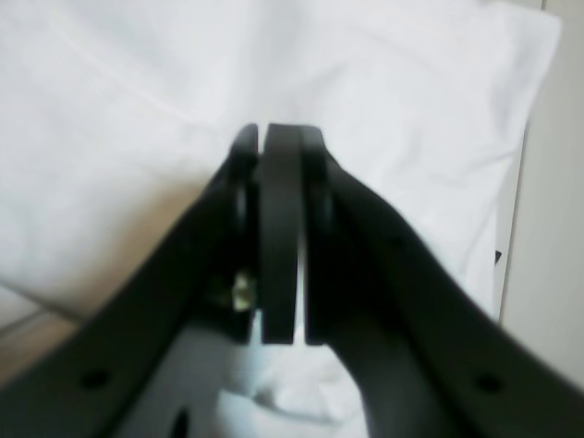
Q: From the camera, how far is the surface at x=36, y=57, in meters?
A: ~0.141 meters
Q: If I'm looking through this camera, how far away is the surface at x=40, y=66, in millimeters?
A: ~141 millimeters
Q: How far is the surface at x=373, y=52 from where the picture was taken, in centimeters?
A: ~16.7 centimeters
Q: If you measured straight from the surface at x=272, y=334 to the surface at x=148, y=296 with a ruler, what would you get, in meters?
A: ~0.027 meters
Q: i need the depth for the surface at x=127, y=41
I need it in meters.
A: ~0.150 meters
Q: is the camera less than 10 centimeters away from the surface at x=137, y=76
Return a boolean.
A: false
